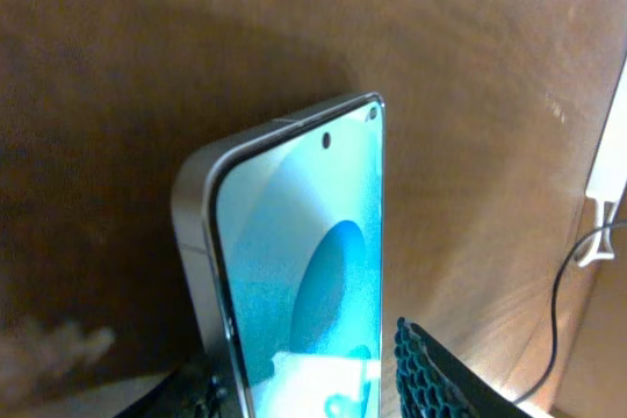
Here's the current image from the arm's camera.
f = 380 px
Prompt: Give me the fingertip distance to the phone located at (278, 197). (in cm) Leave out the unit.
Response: 4.2

